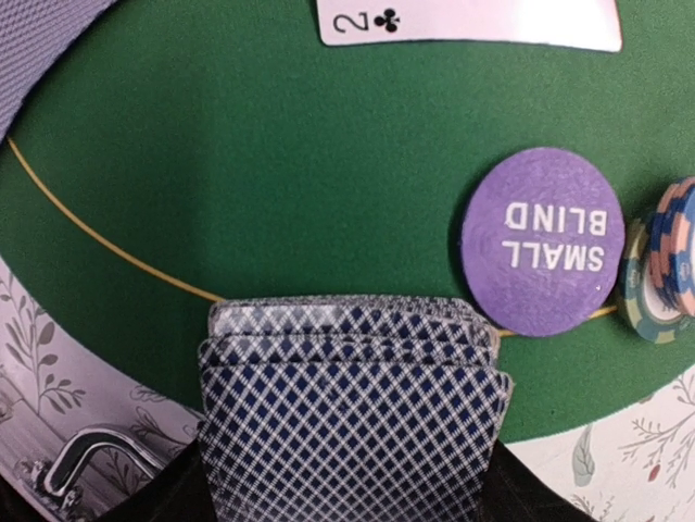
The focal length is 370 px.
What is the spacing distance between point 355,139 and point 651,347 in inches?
4.22

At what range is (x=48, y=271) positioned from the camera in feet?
0.314

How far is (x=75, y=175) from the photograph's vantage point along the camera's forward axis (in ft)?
0.296

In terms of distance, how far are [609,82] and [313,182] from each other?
0.086 m

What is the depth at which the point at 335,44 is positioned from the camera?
8.0cm

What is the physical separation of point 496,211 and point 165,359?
0.317 feet

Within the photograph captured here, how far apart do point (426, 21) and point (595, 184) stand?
0.190 ft

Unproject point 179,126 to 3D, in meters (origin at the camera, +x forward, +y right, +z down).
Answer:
(0.086, -0.043, -0.033)

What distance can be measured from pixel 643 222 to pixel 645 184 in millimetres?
13

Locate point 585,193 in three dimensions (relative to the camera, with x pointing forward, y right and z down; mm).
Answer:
(77, 59, -15)

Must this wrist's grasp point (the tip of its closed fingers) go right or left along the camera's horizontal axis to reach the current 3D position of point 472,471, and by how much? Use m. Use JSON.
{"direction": "right", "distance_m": 0.028}

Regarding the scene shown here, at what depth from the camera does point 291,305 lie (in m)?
0.071

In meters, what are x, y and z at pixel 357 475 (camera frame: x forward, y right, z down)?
(0.070, 0.003, 0.047)

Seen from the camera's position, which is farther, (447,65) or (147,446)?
(147,446)

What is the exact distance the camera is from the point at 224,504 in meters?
0.071

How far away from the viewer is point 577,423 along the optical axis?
0.294 ft

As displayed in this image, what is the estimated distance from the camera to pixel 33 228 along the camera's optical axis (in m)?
0.094

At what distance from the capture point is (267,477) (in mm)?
70

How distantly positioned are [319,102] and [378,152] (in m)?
0.019

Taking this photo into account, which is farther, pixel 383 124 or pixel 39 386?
pixel 39 386

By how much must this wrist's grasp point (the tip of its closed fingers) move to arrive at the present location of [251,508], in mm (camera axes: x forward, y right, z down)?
(-22, -22, 8)

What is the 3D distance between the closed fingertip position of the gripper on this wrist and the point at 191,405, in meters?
0.046

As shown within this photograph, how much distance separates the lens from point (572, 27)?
0.073 m

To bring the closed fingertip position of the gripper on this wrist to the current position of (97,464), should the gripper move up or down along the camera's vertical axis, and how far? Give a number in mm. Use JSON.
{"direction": "down", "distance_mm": 30}

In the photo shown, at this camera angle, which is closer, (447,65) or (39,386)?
(447,65)
